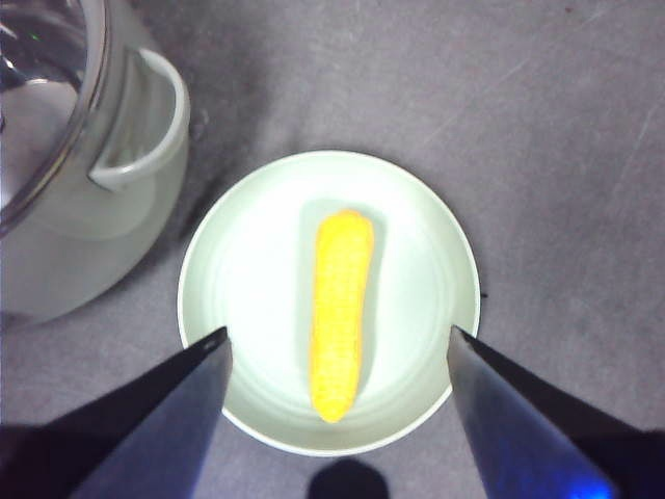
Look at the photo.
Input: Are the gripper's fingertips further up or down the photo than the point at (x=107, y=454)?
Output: Up
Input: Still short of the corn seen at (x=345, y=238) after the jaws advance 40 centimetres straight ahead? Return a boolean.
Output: False
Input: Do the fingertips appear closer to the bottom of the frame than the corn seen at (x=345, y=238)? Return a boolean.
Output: True
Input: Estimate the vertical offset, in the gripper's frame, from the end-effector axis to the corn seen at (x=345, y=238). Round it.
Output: Down by 3 centimetres
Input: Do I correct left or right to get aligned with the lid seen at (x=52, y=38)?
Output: Left
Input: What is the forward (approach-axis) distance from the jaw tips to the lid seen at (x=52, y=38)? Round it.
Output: 24 centimetres
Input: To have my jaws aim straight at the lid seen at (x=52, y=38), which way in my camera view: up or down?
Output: Up
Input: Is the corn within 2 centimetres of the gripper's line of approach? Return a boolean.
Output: False
